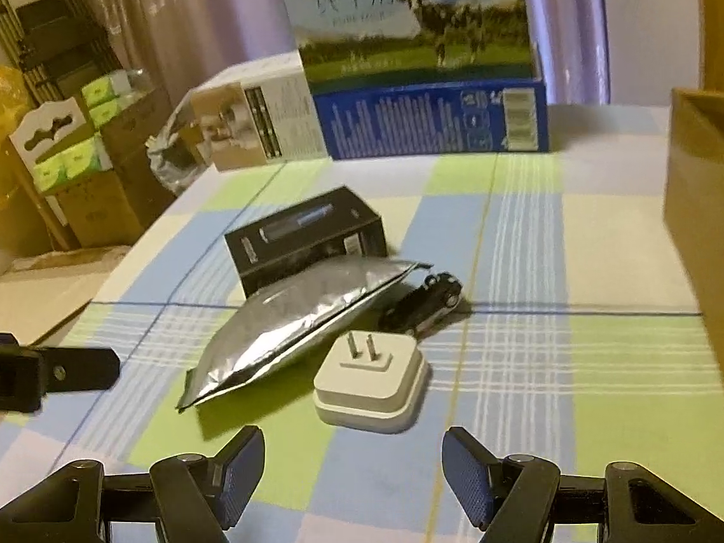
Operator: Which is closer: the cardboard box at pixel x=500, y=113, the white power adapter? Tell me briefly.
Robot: Looks like the white power adapter.
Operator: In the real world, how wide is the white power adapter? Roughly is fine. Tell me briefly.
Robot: Probably around 7 centimetres.
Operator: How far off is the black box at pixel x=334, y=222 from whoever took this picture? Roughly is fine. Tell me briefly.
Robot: Roughly 40 centimetres from the viewpoint.
